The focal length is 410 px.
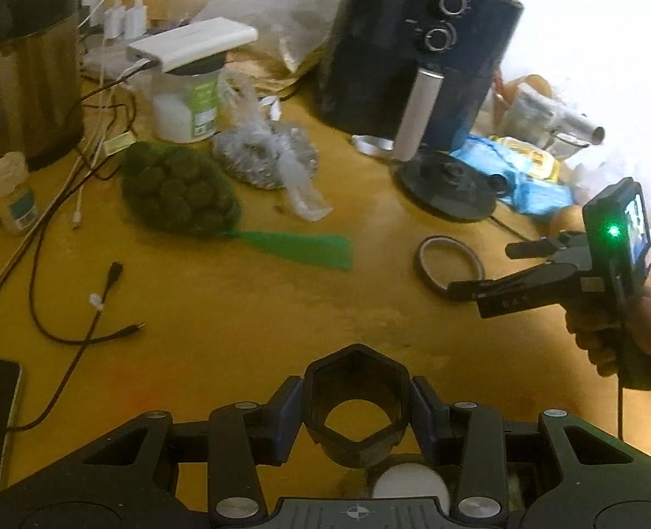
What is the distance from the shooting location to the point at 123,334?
262 millimetres

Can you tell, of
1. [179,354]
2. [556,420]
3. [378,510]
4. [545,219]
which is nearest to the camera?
[378,510]

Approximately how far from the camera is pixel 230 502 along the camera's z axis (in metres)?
0.061

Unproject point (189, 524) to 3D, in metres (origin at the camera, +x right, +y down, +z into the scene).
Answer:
(-0.023, 0.041, 0.053)

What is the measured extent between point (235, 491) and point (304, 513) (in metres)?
0.014

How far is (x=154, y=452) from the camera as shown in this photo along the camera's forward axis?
76 mm

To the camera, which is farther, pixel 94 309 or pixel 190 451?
pixel 94 309

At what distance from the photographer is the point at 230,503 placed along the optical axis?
0.060 m

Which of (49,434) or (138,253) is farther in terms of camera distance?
(138,253)

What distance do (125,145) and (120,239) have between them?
0.434 ft

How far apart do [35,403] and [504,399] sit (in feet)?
1.124

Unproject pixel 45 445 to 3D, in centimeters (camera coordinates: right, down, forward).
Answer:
(-17.7, 10.4, 18.9)

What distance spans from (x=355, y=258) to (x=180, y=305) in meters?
0.155

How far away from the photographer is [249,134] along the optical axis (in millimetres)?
393

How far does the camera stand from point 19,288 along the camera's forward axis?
0.241m

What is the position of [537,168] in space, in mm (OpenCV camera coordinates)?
(268, -130, 463)

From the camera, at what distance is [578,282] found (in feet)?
0.788

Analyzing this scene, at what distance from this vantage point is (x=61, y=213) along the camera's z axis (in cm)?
29.9

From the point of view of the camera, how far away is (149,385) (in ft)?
0.820

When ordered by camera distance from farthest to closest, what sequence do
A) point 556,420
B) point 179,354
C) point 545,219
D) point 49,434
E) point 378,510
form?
1. point 545,219
2. point 179,354
3. point 49,434
4. point 556,420
5. point 378,510

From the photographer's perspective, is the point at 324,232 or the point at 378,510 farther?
the point at 324,232

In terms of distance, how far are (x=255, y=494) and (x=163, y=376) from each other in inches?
8.77
